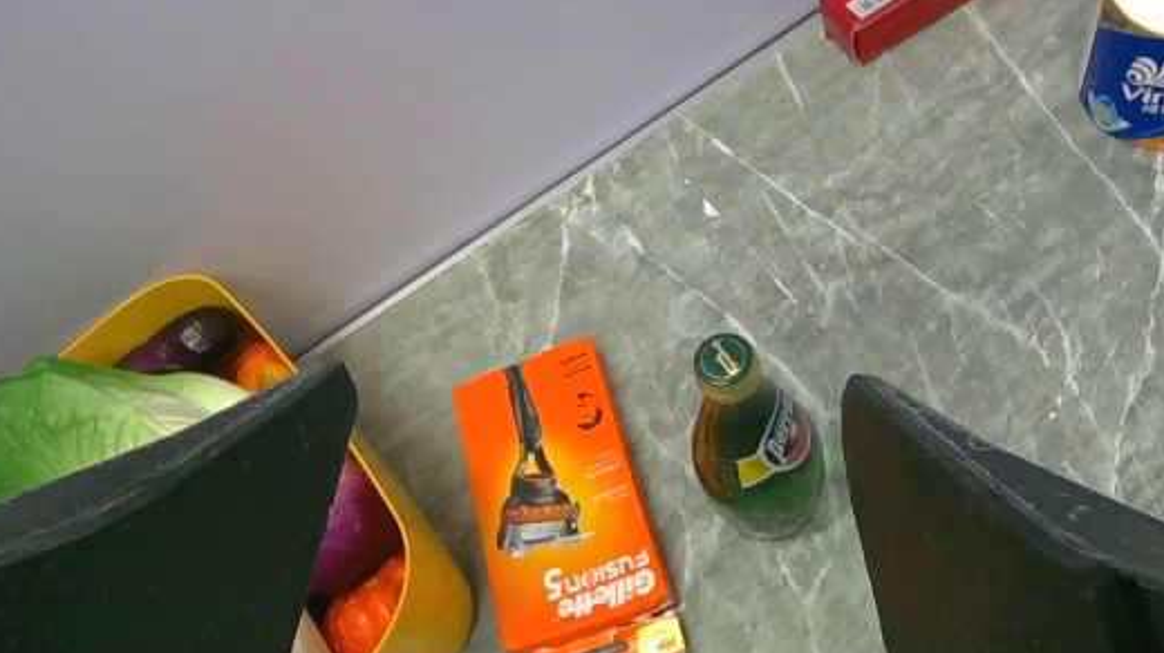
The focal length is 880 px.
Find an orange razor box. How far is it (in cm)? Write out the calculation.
Pixel: (583, 593)
Opposite edges: (481, 545), (641, 494)
Apparent span = √((641 - 481)² + (545 - 494)²) = 168 px
Real span ≈ 10.2 cm
Distance from the camera = focal length · real span / apparent span = 880 · 10.2 / 168 = 53.4 cm
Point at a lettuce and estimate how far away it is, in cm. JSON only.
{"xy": [61, 417], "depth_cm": 46.1}
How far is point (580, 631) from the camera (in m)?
0.490
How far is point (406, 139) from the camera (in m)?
0.592
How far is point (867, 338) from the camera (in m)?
0.556
